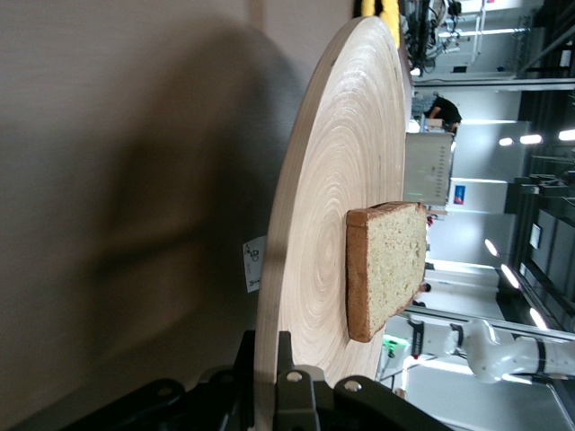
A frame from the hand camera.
Of pixel (321, 47) and pixel (28, 100), nearest the camera position is pixel (28, 100).
Between pixel (238, 324) and pixel (296, 81), the distance is 17.9 centimeters.
The z-distance from the camera to pixel (224, 146) is 17.7 centimeters.
Between pixel (61, 386) and pixel (238, 324), the one closer to the camera is pixel (61, 386).
From the viewpoint of this photo, pixel (66, 383) is 10.6 centimeters away.
From where the picture was taken, pixel (296, 81) is about 26.1 centimeters away.
